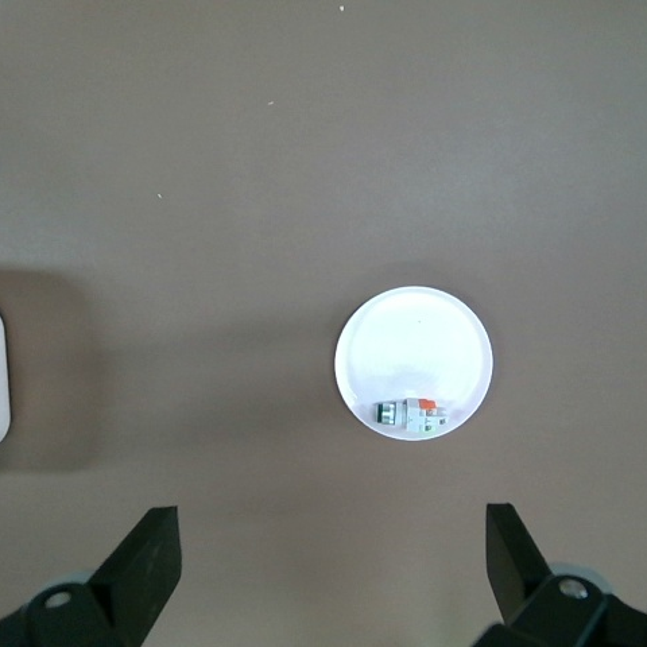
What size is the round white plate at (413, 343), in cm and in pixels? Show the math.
True span ≈ 18.4 cm
Edge pixels: (359, 418), (468, 308)
Span in pixels = √((468 − 359)² + (418 − 308)²) = 155 px
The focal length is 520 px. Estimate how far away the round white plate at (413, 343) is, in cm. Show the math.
Depth = focal length × true span / span in pixels = 520 × 18.4 / 155 = 61.7 cm
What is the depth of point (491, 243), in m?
0.609
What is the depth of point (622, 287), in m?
0.613
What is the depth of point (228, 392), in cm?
64.1
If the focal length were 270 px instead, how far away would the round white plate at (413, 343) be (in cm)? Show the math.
Depth = focal length × true span / span in pixels = 270 × 18.4 / 155 = 32.1 cm
